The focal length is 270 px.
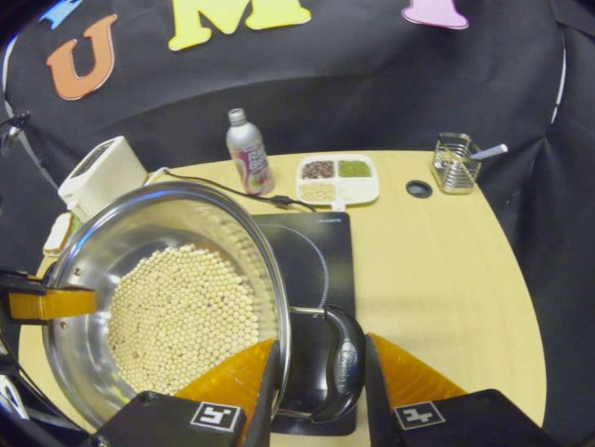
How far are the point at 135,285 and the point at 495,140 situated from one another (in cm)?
91.8

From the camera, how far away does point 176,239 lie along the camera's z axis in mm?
246

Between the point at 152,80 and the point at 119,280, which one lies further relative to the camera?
the point at 152,80

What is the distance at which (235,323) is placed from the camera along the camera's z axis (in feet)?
0.644

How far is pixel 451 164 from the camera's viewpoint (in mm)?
421

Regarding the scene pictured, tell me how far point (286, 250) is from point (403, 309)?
0.616 feet

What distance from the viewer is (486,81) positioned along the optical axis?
456 mm

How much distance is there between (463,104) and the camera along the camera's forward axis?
1.747ft

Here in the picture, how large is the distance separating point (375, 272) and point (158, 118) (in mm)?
720

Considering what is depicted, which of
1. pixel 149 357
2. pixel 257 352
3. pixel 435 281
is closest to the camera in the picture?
pixel 257 352

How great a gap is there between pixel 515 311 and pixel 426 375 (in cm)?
34.0

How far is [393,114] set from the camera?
606mm

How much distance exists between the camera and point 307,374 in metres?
0.223

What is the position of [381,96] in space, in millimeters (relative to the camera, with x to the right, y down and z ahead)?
(205, -367, 569)

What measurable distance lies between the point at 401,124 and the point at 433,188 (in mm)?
271

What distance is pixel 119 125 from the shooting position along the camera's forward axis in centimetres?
62.5

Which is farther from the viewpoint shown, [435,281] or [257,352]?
[435,281]

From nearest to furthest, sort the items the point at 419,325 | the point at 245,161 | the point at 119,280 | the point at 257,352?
the point at 257,352 < the point at 119,280 < the point at 419,325 < the point at 245,161

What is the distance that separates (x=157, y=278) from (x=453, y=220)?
0.462 metres

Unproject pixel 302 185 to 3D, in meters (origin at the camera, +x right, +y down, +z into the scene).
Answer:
(0.009, -0.085, 0.522)

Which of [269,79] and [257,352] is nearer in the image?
[257,352]

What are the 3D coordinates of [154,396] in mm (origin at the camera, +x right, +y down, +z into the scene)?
(-54, 69, 64)

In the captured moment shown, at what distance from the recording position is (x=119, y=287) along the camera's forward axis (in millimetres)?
229
